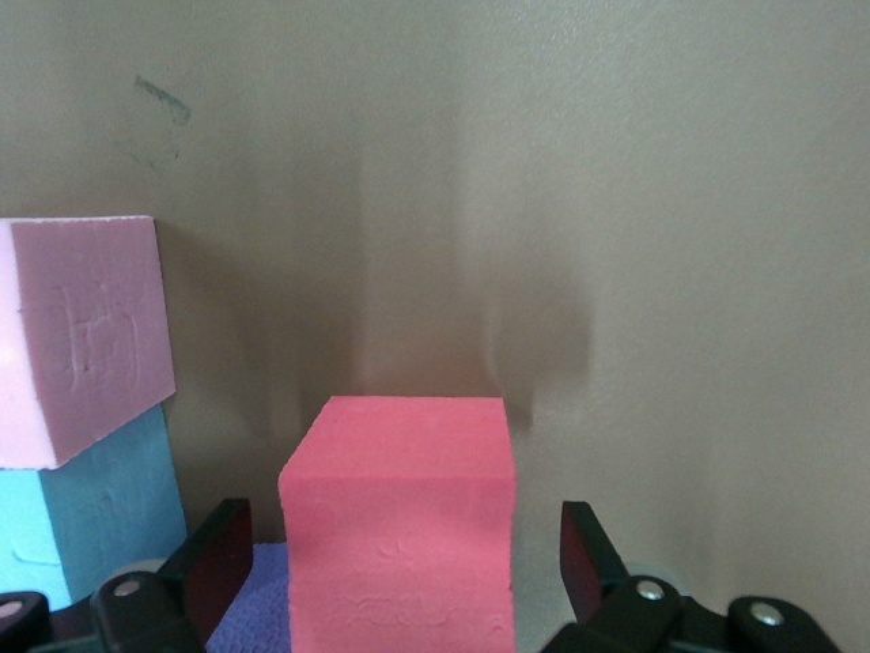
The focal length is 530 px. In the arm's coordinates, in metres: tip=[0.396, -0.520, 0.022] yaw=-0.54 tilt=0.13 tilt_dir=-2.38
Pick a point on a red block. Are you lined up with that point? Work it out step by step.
Red block: at (401, 523)
Going straight down, the gripper lands at: (406, 531)
Error right in the picture ≈ 0.003 m
Error up in the picture ≈ 0.023 m
Picture right, in the arm's axes = (cos(yaw), sin(yaw)) = (cos(-0.54), sin(-0.54)) = (0.858, -0.514)
Picture up, in the arm's axes = (-sin(yaw), cos(yaw)) = (0.514, 0.858)
Move = error right × picture right + error up × picture up = 0.003 × (0.858, -0.514) + 0.023 × (0.514, 0.858) = (0.014, 0.018) m
Goal = tip + move = (0.396, -0.520) + (0.014, 0.018) = (0.410, -0.502) m
Distance to move = √(0.014² + 0.018²) = 0.023 m
Lined up (within 0.02 m)? 0.023 ≥ 0.02, so no
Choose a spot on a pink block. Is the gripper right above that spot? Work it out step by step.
Pink block: at (75, 342)
Going straight down, the gripper lands at: (406, 531)
Error right in the picture ≈ -0.087 m
Error up in the picture ≈ 0.065 m
Picture right, in the arm's axes = (cos(yaw), sin(yaw)) = (cos(-0.54), sin(-0.54)) = (0.858, -0.514)
Picture up, in the arm's axes = (-sin(yaw), cos(yaw)) = (0.514, 0.858)
Move = error right × picture right + error up × picture up = -0.087 × (0.858, -0.514) + 0.065 × (0.514, 0.858) = (-0.041, 0.100) m
Goal = tip + move = (0.396, -0.520) + (-0.041, 0.100) = (0.355, -0.420) m
Distance to move = √((-0.041)² + 0.100²) = 0.108 m
Lined up (within 0.02 m)? 0.108 ≥ 0.02, so no
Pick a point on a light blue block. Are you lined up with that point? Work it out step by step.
Light blue block: at (95, 517)
Going straight down, the gripper lands at: (406, 531)
Error right in the picture ≈ -0.091 m
Error up in the picture ≈ 0.011 m
Picture right, in the arm's axes = (cos(yaw), sin(yaw)) = (cos(-0.54), sin(-0.54)) = (0.858, -0.514)
Picture up, in the arm's axes = (-sin(yaw), cos(yaw)) = (0.514, 0.858)
Move = error right × picture right + error up × picture up = -0.091 × (0.858, -0.514) + 0.011 × (0.514, 0.858) = (-0.072, 0.056) m
Goal = tip + move = (0.396, -0.520) + (-0.072, 0.056) = (0.324, -0.464) m
Distance to move = √((-0.072)² + 0.056²) = 0.091 m
Lined up (within 0.02 m)? 0.091 ≥ 0.02, so no
